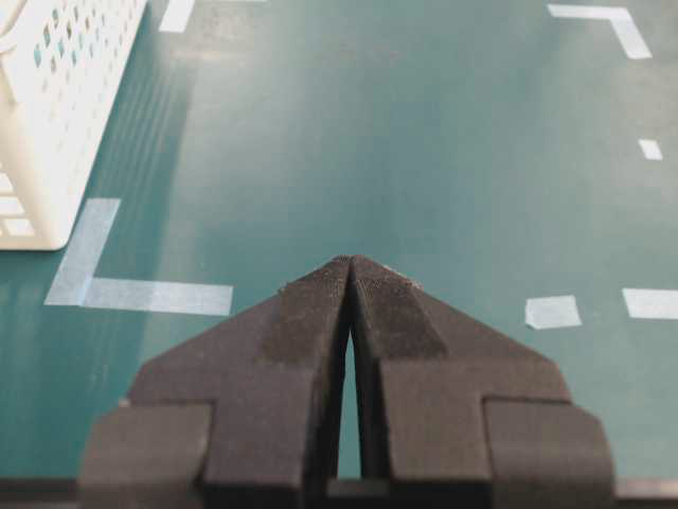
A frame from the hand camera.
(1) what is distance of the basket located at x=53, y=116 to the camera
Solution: Approximately 0.308 m.
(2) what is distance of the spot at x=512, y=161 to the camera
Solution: Approximately 0.399 m.
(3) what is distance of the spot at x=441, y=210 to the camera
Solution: Approximately 0.370 m.
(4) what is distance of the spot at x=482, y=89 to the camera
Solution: Approximately 0.446 m.
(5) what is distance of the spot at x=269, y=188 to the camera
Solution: Approximately 0.376 m.
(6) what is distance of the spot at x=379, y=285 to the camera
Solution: Approximately 0.125 m.
